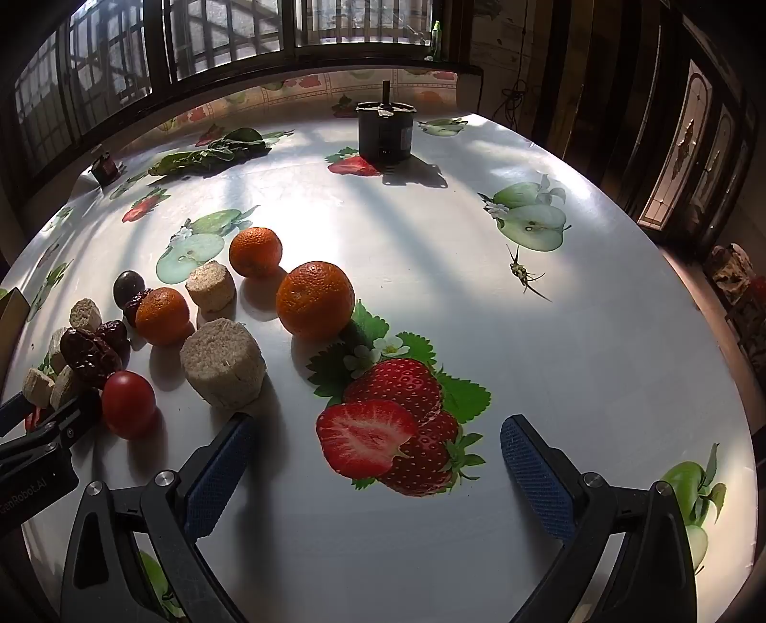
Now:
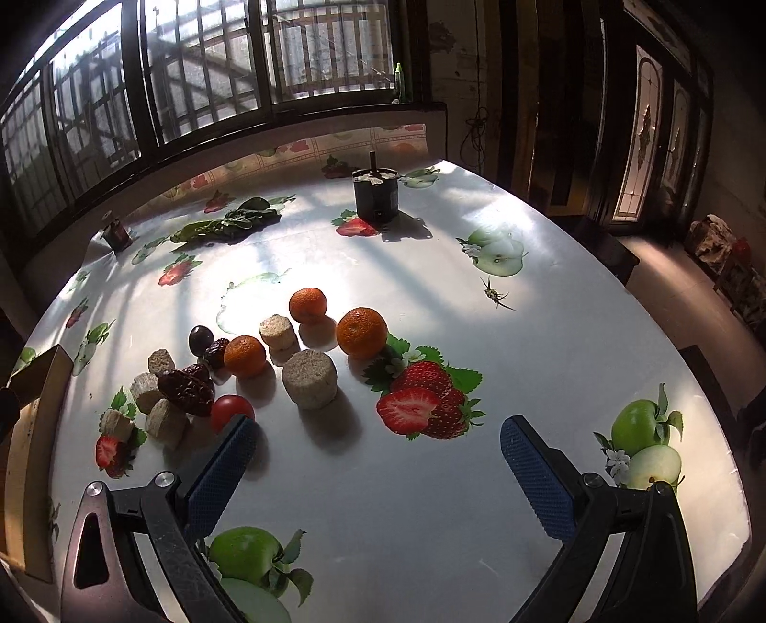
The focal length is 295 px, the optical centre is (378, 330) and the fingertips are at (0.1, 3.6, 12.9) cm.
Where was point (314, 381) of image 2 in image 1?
[217, 373]
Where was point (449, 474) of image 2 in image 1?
[409, 554]
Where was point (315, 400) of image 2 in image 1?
[221, 400]
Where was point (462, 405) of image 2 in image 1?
[452, 441]
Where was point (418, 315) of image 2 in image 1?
[410, 282]
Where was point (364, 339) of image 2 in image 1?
[311, 311]
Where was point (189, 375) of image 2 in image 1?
[94, 338]
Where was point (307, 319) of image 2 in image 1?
[248, 270]
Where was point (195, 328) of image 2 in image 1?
[123, 274]
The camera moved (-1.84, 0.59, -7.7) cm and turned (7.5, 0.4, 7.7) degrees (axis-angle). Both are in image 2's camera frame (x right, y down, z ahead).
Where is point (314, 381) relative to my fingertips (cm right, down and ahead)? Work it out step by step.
Match in image 1: (217, 373)
Lens distortion: too large to triangulate
Depth by eye: about 16.8 cm
Right of the camera: about -3.8 cm
Down from the camera: about 2.9 cm
Offset = (right, down, depth) - fingertips = (-3.8, 2.9, 16.8) - (0.1, 3.6, 12.9) = (-3.9, -0.7, 3.9) cm
Between the fingers? no
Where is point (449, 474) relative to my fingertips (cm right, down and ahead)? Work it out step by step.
Match in image 1: (409, 554)
Lens distortion: too large to triangulate
Depth by eye: about 14.9 cm
Right of the camera: about 4.0 cm
Down from the camera: about 8.1 cm
Offset = (right, down, depth) - fingertips = (4.0, 8.1, 14.9) - (0.1, 3.6, 12.9) = (3.9, 4.5, 2.0) cm
Between the fingers? no
